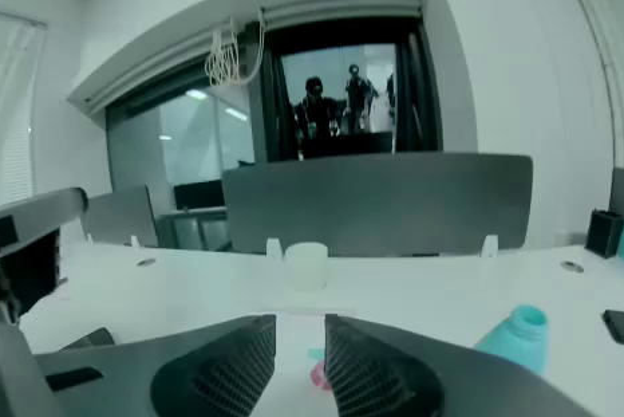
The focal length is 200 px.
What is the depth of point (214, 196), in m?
1.422
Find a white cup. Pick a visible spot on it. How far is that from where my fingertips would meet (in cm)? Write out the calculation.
Where the fingertips would meet: at (283, 312), depth ≈ 10.7 cm
White cup: at (308, 263), depth ≈ 34.7 cm
Ahead = object depth − fingertip depth = 34.7 − 10.7 = 24.0 cm
Right of the fingertips ≈ 2.8 cm
Down from the fingertips ≈ 2.8 cm
Straight-line distance = √(ahead² + right² + down²) = √(24.0² + 2.8² + 2.8²) = 24.3 cm
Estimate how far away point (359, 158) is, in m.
0.420
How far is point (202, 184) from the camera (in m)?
1.381
